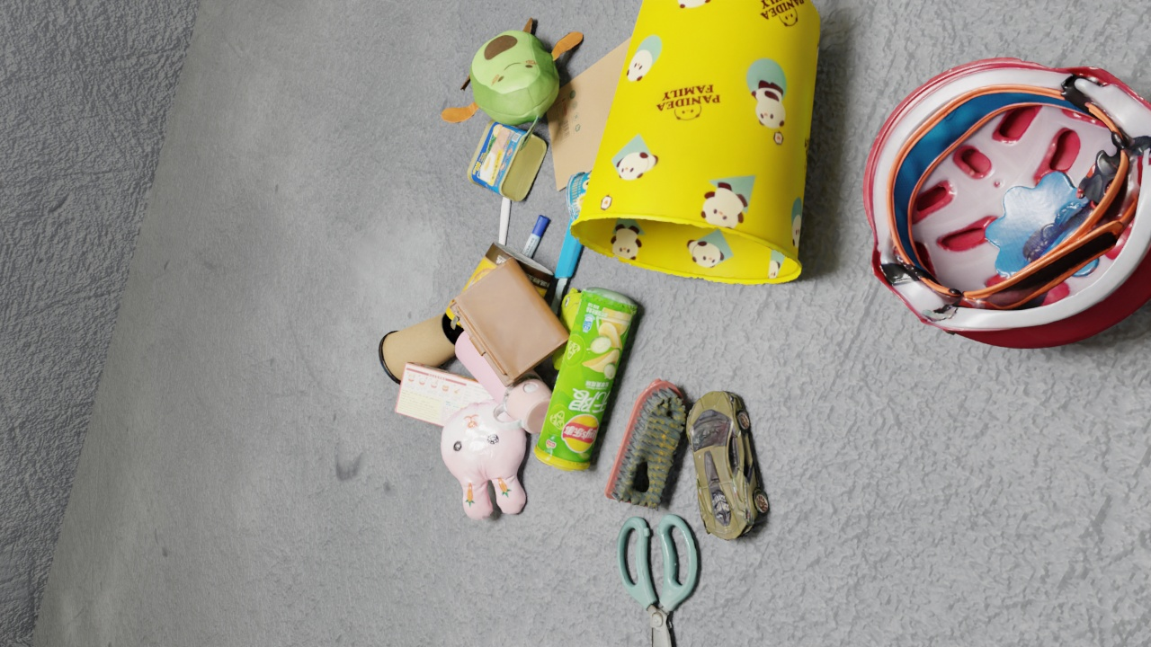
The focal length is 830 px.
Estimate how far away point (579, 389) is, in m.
0.97
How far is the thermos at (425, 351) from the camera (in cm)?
125.7
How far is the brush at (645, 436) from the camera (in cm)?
93.3
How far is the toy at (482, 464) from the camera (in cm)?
111.5
